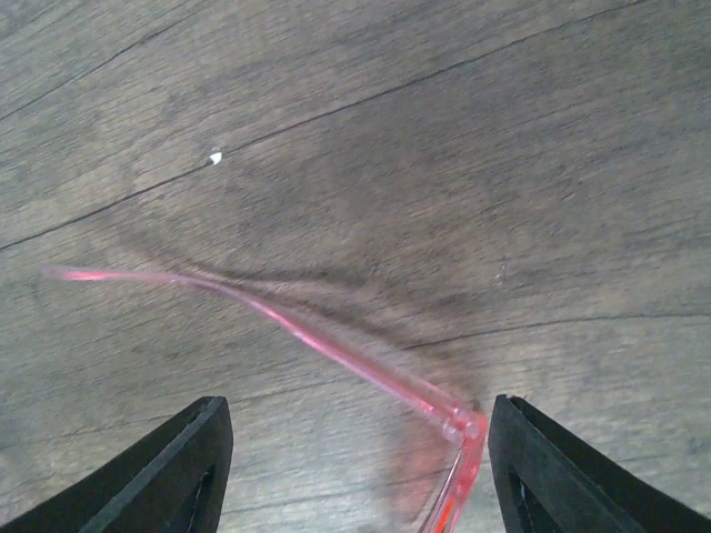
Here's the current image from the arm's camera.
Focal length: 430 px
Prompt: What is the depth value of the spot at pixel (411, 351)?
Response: 14.3 centimeters

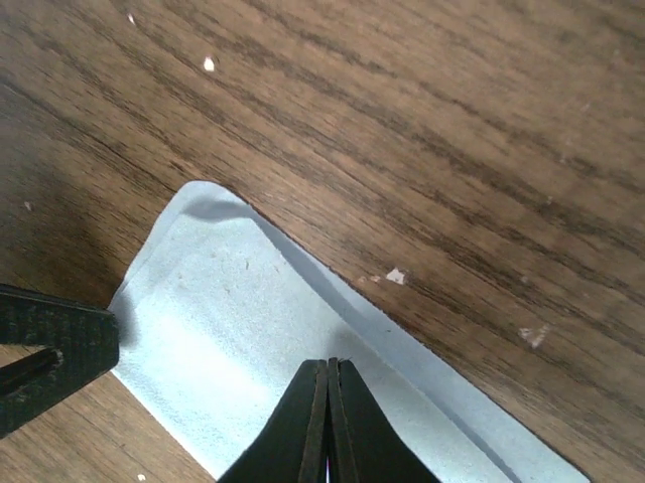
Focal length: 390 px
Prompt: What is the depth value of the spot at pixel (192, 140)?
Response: 10.1 centimeters

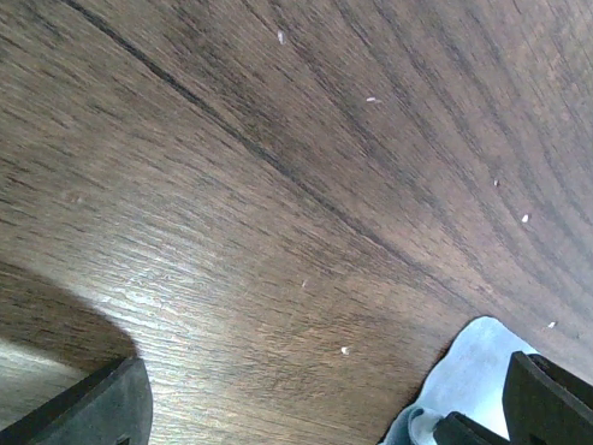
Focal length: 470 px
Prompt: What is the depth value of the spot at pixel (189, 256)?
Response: 9.4 centimeters

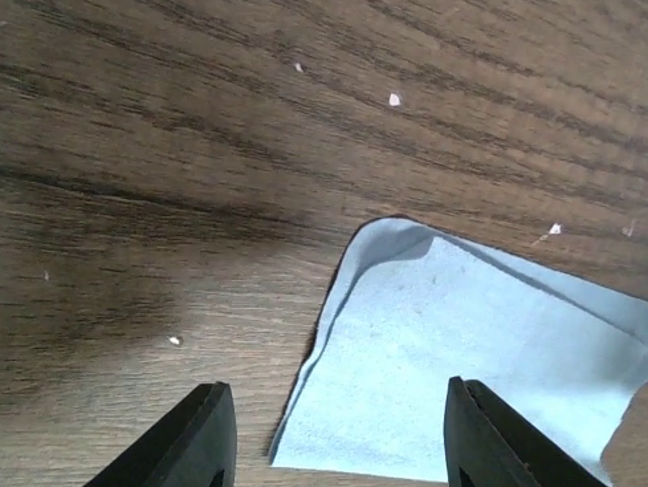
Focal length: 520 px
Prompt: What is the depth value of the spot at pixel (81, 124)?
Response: 9.4 centimeters

